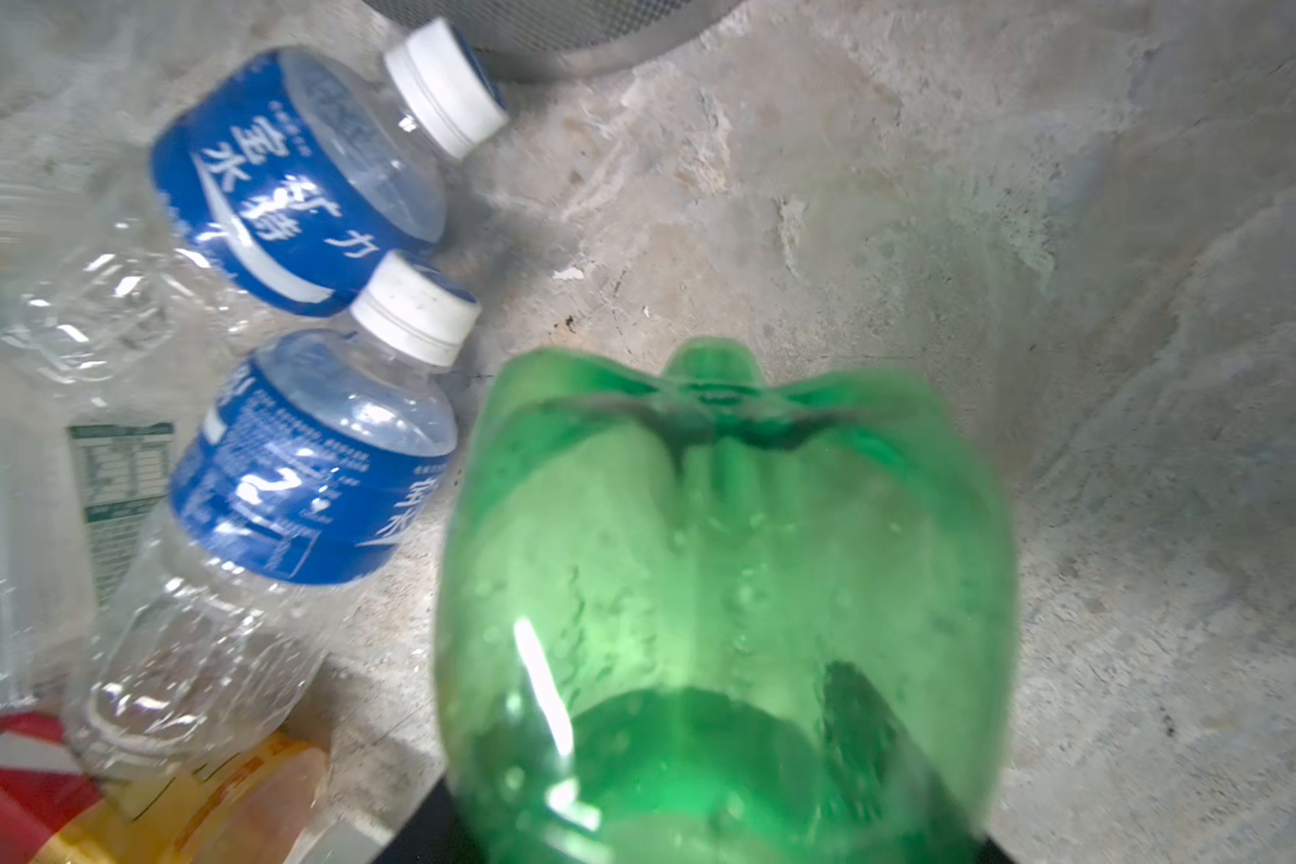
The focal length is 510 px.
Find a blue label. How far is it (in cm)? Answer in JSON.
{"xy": [288, 496], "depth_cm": 13.5}
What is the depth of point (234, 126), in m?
0.133
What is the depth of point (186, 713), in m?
0.146
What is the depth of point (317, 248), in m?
0.146
